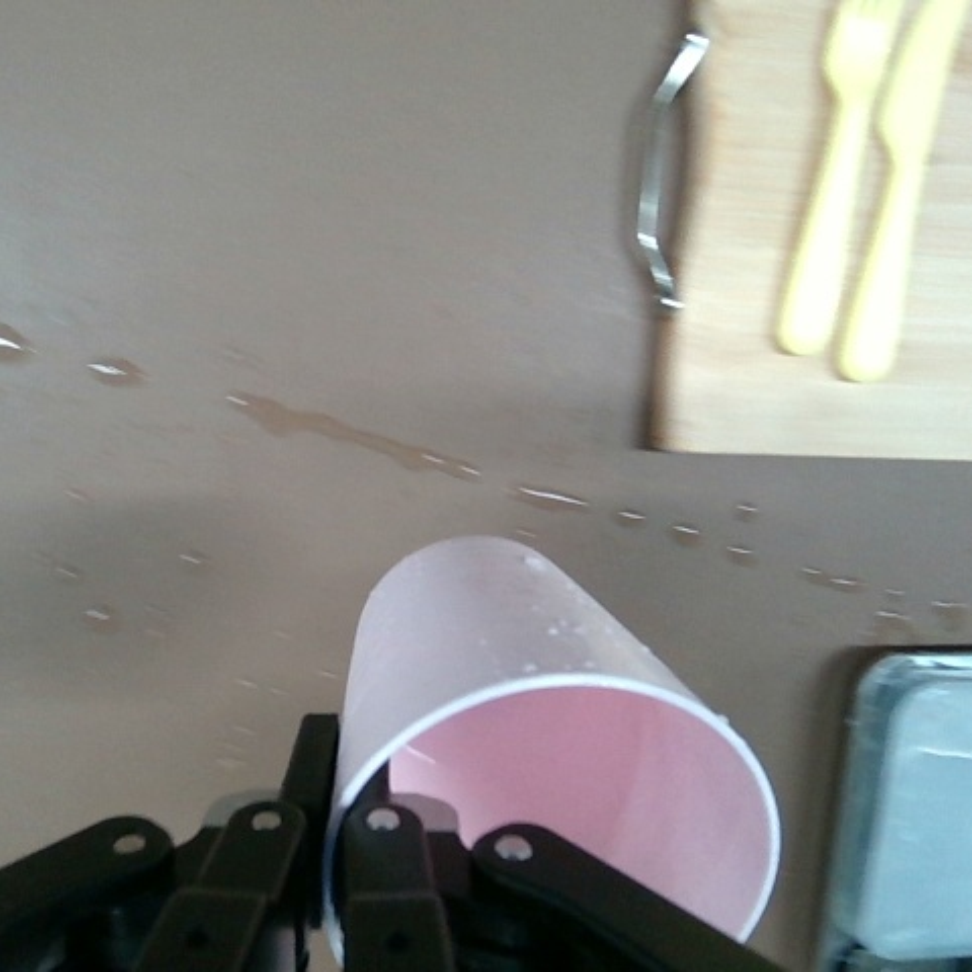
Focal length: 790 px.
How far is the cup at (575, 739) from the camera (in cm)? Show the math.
Real size ≈ 6.7 cm
Opposite edges: (340, 749), (738, 733)
Size in pixels = √((738 - 340)² + (749 - 733)²) = 398 px
Distance = focal length × real size / size in pixels = 790 × 6.7 / 398 = 13.3 cm
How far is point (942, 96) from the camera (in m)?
0.34
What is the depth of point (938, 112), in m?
0.34
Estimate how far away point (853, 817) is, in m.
0.38
